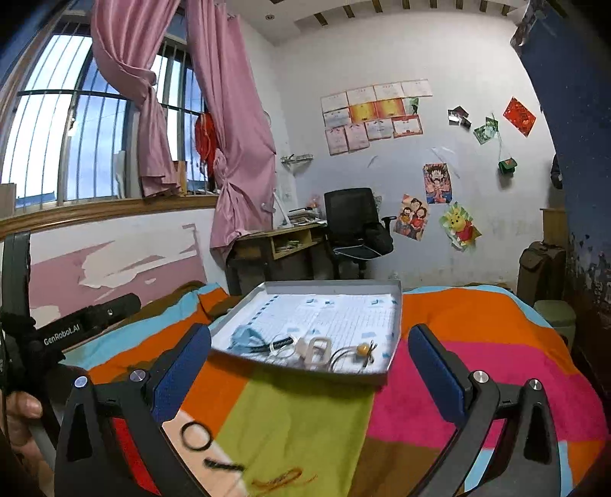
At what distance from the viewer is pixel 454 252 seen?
182.5cm

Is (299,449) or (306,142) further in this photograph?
(306,142)

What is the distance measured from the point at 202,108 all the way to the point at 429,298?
1.728 m

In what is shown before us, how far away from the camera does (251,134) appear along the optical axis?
1.590 meters

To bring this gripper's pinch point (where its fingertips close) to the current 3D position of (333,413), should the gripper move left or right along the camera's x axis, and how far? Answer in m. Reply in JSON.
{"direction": "right", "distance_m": 0.036}

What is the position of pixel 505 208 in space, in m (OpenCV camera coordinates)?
(1.777, -0.446, 1.516)

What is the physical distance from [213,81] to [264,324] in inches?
65.52

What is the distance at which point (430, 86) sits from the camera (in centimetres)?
156.2

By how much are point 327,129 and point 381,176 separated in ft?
2.372

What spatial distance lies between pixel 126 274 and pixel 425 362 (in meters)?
1.140

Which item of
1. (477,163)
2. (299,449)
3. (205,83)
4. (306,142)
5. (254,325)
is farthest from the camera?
(306,142)

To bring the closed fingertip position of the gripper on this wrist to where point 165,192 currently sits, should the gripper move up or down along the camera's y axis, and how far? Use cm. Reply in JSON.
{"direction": "up", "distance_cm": 37.1}

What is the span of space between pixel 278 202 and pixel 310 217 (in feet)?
1.028

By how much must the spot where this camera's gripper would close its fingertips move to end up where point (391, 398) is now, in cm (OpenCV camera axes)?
(11.4, 15.4, 13.3)

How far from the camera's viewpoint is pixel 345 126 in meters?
2.020

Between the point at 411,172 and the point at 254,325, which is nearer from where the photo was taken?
the point at 254,325

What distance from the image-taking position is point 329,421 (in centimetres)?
26.4

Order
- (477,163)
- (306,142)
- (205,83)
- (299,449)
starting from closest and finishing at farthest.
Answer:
(299,449) → (205,83) → (477,163) → (306,142)

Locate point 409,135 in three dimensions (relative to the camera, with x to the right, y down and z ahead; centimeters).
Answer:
(93.3, -111.1, 178.9)

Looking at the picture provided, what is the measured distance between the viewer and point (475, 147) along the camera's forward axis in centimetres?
153.4

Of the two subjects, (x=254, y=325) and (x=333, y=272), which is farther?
(x=333, y=272)

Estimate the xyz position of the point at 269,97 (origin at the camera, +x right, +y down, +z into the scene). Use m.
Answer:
(-0.392, -1.679, 2.022)

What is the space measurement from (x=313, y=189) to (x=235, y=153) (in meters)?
0.991

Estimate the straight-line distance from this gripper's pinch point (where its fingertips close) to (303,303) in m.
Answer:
0.389

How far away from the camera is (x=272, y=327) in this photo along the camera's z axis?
452 millimetres

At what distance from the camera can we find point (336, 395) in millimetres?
293

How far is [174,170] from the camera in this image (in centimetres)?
101.2
